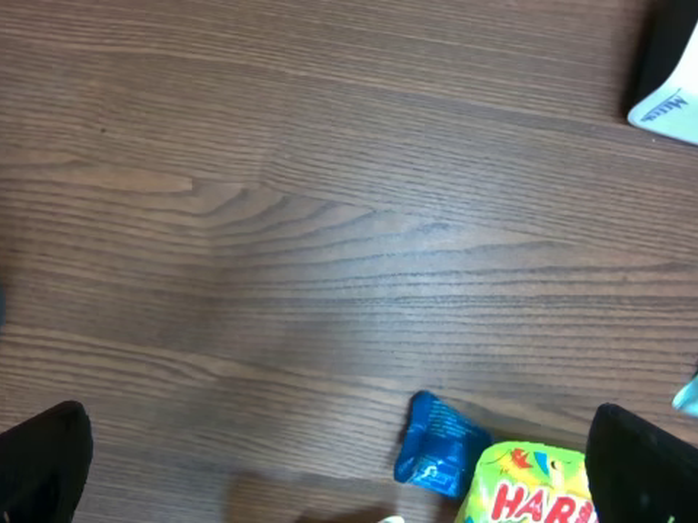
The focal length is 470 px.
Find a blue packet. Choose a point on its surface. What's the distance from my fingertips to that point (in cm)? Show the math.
Where the fingertips would meet: pixel (328, 430), depth ≈ 9.5 cm
Blue packet: pixel (445, 442), depth ≈ 31.2 cm
Forward = object depth − fingertip depth = 31.2 − 9.5 = 21.7 cm
Right of the fingertips ≈ 7.6 cm
Down from the fingertips ≈ 8.5 cm
Straight-line distance = √(forward² + right² + down²) = √(21.7² + 7.6² + 8.5²) = 24.5 cm
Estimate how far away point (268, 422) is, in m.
0.333
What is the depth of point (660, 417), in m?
0.345
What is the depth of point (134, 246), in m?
0.335
